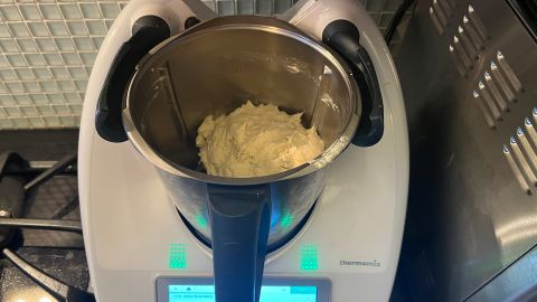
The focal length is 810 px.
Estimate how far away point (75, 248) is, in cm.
89.3
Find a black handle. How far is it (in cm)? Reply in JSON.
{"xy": [363, 77], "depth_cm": 64.6}
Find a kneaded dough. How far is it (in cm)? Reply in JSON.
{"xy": [255, 142], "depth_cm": 70.7}
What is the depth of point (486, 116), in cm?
64.1
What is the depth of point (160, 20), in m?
0.684
